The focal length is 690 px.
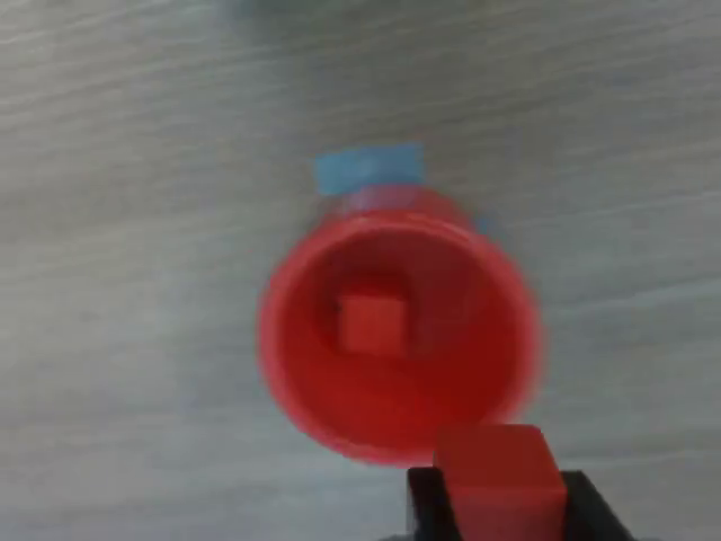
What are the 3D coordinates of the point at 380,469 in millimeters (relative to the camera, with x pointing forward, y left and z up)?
(339, -10, -96)

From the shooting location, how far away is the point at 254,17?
266 mm

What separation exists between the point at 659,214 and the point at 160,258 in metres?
0.213

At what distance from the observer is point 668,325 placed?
0.305 m

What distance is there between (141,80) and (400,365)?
0.157 meters

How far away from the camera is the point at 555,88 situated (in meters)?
0.271

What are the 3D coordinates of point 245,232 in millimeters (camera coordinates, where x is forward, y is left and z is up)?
(297, 49, 17)

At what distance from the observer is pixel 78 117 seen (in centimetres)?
28.2

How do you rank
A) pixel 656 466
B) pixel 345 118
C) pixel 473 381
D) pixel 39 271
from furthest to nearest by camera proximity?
pixel 656 466, pixel 39 271, pixel 345 118, pixel 473 381

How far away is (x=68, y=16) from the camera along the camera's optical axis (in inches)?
10.59

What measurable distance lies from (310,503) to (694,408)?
18.8 centimetres

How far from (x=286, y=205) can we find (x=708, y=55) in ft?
0.572

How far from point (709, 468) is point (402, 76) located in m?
0.234

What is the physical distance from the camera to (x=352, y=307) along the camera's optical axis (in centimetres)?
27.5

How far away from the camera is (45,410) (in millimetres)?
333

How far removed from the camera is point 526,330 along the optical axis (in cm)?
22.4

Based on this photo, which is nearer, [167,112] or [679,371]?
[167,112]

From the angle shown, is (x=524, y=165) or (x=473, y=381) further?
(x=524, y=165)

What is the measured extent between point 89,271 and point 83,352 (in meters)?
0.041

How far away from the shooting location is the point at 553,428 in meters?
0.327

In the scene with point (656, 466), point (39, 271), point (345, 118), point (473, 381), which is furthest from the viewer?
point (656, 466)

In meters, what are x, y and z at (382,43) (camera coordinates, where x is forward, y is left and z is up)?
(0.267, -0.009, 0.089)

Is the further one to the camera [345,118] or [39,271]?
[39,271]
